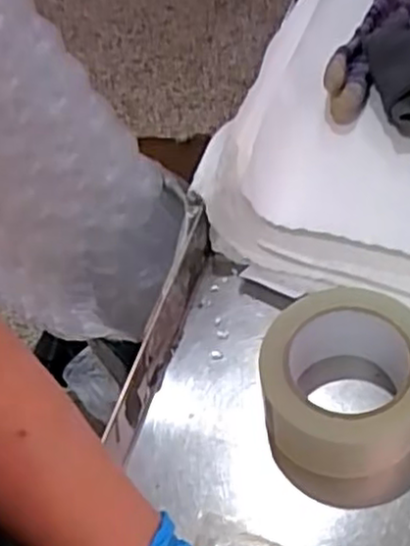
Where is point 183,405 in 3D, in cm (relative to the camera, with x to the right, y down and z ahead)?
(-1.5, 9.6, 50.1)

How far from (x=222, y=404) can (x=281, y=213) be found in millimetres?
142

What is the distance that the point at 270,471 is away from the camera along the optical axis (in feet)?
1.473

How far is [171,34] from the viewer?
2.054 meters

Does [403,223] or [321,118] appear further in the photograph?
[321,118]

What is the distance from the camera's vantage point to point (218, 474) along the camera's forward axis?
1.483 feet

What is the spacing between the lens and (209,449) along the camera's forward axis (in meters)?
0.470

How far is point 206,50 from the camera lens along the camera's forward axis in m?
2.026

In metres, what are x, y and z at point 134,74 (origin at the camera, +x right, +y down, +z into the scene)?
(-0.179, -0.523, 2.069)

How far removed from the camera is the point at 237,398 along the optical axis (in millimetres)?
489

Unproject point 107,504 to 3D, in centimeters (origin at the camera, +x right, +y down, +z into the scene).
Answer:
(-4.5, 10.7, 31.8)

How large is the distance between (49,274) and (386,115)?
0.924 ft

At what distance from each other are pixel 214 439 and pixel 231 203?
0.170 meters

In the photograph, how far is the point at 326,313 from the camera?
0.461 m

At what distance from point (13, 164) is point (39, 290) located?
0.088 meters

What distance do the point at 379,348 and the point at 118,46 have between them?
180.0 centimetres

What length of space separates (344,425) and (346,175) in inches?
7.86

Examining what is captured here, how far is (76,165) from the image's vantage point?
0.522 metres

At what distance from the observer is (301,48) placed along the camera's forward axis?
574 millimetres
